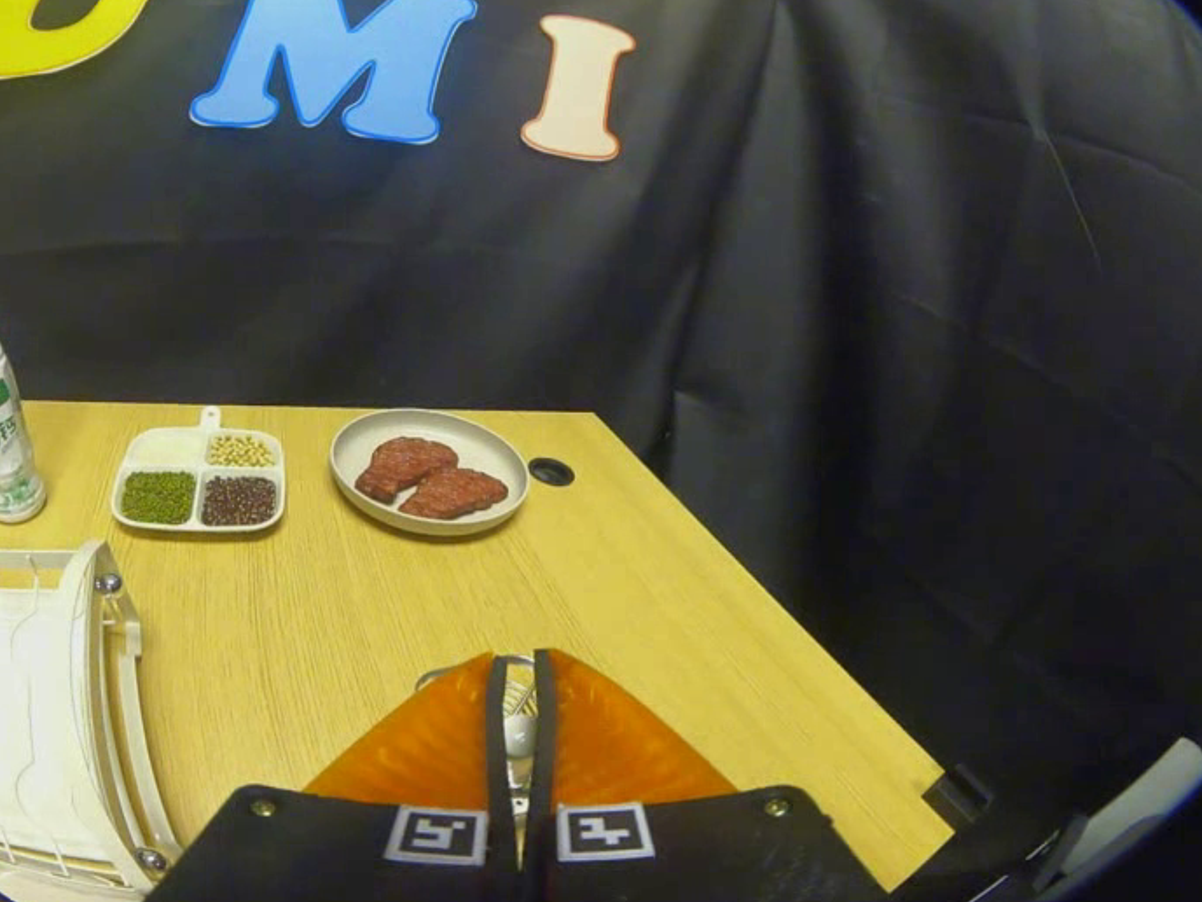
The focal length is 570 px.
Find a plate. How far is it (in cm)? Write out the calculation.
Position in the image: (369, 430)
Edges: (332, 444), (523, 499)
Size in the image = √((523 − 332)² + (499 − 444)²) = 199 px
Real size ≈ 19.9 cm
Depth = focal length × real size ÷ size in the image = 570 × 19.9 ÷ 199 = 57.0 cm
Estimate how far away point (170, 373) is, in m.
0.659
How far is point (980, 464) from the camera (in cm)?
61.3
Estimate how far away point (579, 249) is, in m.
0.874
